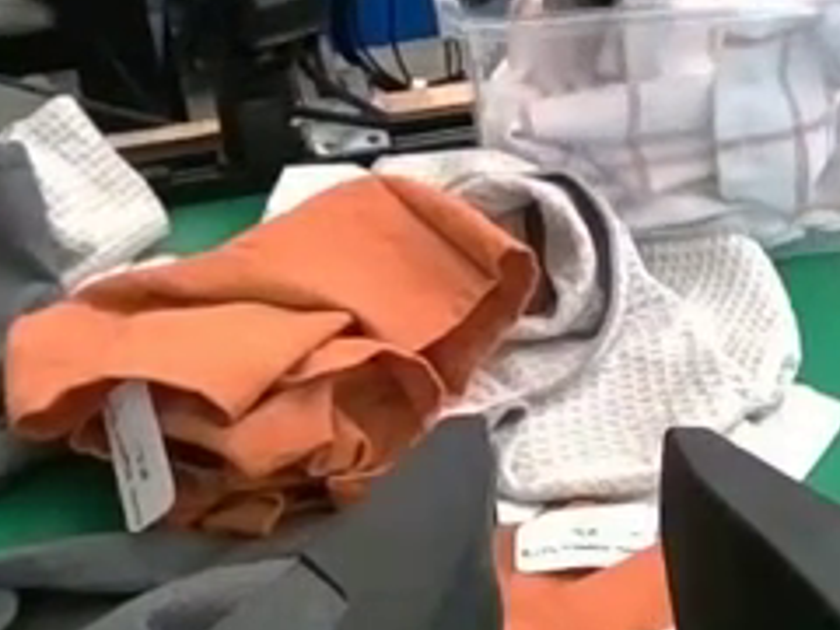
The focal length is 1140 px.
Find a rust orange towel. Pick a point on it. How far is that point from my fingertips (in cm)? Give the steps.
Where the fingertips would meet: at (587, 467), depth ≈ 10.9 cm
Rust orange towel: at (302, 337), depth ≈ 42.2 cm
Forward = object depth - fingertip depth = 42.2 - 10.9 = 31.3 cm
Right of the fingertips ≈ -7.5 cm
Down from the fingertips ≈ 0.5 cm
Distance = sqrt(forward^2 + right^2 + down^2) = sqrt(31.3^2 + (-7.5)^2 + 0.5^2) = 32.2 cm
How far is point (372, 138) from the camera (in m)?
0.807
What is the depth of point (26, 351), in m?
0.435
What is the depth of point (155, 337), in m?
0.422
